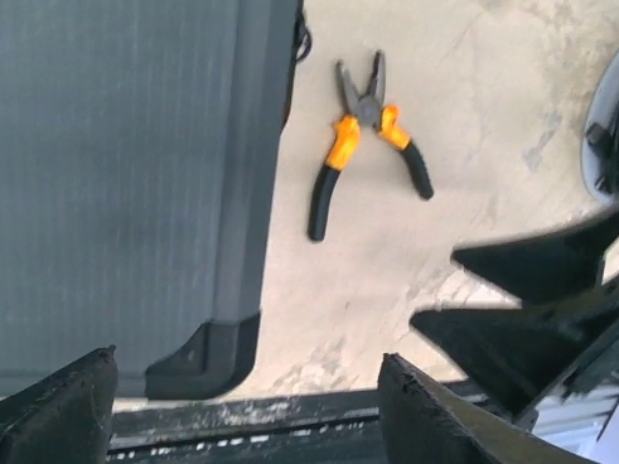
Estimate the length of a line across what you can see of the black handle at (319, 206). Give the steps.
Actual size ≈ 5.7 cm
Endpoints: (311, 240), (329, 167)
Apparent size = √((329 − 311)² + (240 − 167)²) = 75 px
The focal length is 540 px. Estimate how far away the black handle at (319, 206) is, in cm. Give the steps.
Distance = focal length × actual size / apparent size = 540 × 5.7 / 75 = 41.0 cm
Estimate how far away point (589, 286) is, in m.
0.344
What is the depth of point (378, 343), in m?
0.512
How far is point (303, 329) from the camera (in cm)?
46.2
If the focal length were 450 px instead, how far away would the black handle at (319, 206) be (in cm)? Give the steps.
Distance = focal length × actual size / apparent size = 450 × 5.7 / 75 = 34.2 cm
